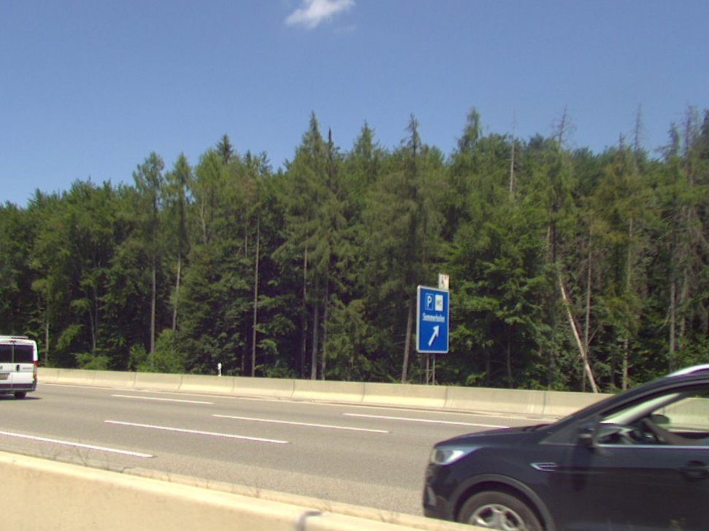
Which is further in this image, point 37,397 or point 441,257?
point 441,257

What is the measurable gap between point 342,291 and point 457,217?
13.4m

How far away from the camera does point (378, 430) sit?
59.6 feet

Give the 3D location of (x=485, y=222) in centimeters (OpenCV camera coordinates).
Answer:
(896, -282, 5283)

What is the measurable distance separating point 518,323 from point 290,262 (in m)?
25.0

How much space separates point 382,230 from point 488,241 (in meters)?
11.0

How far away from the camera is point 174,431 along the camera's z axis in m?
16.2

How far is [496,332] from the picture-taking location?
173 feet

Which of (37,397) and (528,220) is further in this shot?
(528,220)

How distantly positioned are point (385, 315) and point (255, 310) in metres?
13.6

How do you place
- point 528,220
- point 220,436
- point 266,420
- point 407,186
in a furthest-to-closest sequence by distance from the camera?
point 407,186
point 528,220
point 266,420
point 220,436

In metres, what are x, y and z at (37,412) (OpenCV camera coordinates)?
(-9.34, 4.20, 20.35)

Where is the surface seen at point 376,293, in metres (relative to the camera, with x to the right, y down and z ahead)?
(1.76, 2.33, 63.12)

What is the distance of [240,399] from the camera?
30.8 meters

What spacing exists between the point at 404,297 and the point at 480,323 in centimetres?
786

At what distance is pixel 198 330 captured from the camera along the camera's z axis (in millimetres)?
65973

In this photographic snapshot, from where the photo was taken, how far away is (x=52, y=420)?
1815cm

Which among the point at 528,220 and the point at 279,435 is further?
the point at 528,220

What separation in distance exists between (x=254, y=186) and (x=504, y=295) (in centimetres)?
2856

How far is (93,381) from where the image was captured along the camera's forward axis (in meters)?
38.0

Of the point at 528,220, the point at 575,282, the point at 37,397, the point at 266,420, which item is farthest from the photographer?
the point at 575,282

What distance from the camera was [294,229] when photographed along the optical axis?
200ft

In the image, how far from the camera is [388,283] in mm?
54612
